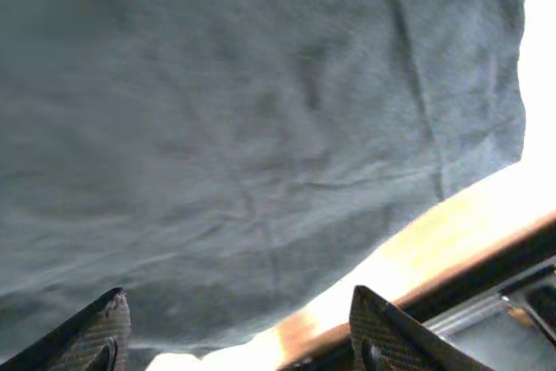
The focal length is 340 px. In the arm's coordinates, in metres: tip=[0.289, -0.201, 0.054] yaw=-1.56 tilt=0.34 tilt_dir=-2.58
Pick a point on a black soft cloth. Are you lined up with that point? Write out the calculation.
Black soft cloth: pixel (180, 150)
Spot straight below the gripper: (212, 163)
Error right in the image ~ -0.012 m
Error up in the image ~ 0.009 m
Image right, in the arm's axes = (cos(yaw), sin(yaw)) = (cos(-1.56), sin(-1.56)) = (0.011, -1.000)
Image up, in the arm's axes = (-sin(yaw), cos(yaw)) = (1.000, 0.011)
Move = error right * image right + error up * image up = -0.012 * (0.011, -1.000) + 0.009 * (1.000, 0.011) = (0.009, 0.012) m
Target = tip + move = (0.289, -0.201) + (0.009, 0.012) = (0.298, -0.189) m
Distance to move = sqrt(0.009**2 + 0.012**2) = 0.015 m
Lined up (within 0.02 m)? 0.015 < 0.02, so yes
